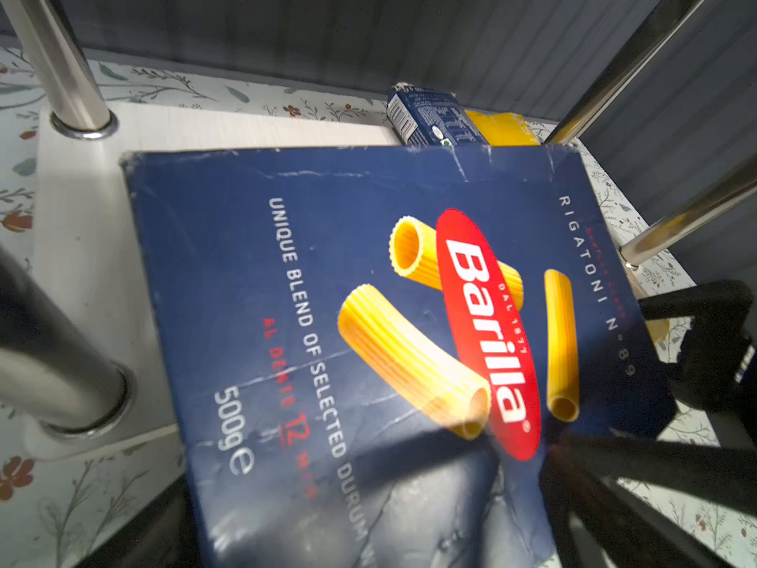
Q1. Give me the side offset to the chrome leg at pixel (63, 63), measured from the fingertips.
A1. left: 162 millimeters

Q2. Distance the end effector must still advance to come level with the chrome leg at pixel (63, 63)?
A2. approximately 128 millimeters

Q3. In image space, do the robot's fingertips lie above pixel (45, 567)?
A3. yes

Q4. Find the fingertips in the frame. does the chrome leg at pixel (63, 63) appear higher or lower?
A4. higher

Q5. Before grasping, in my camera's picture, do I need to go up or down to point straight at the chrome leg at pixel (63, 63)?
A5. up

